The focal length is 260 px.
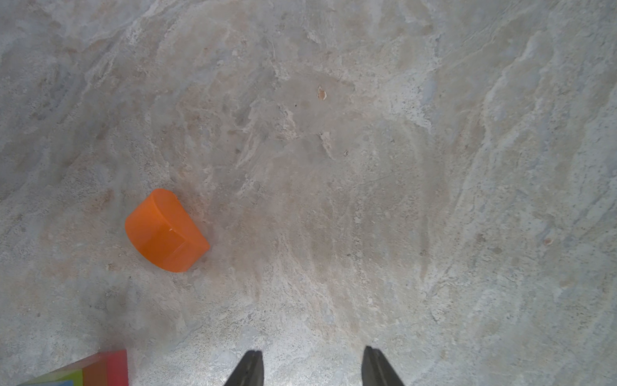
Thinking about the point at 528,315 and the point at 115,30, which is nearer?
the point at 528,315

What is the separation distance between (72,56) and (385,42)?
322 millimetres

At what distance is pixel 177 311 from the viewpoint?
0.221 meters

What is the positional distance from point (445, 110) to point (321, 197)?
0.391ft

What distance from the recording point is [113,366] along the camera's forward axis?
8.30 inches

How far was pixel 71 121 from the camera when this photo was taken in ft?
0.903

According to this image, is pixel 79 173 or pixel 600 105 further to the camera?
pixel 79 173

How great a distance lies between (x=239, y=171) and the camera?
23.3 centimetres

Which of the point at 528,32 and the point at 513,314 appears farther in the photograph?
the point at 528,32

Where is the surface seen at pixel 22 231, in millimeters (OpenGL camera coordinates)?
(-289, -36, -264)

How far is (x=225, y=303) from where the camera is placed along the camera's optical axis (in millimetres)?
214

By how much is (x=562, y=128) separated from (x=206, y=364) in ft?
1.074

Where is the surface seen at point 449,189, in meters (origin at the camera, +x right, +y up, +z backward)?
(0.109, 0.001, -0.200)

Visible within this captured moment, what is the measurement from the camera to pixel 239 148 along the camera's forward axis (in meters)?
0.236

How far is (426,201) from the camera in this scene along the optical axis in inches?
7.92

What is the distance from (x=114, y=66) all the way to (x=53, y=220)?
0.514ft

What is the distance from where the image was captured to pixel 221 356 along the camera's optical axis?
207 mm

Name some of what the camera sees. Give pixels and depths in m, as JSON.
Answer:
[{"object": "dome", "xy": [165, 232], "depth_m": 0.196}]
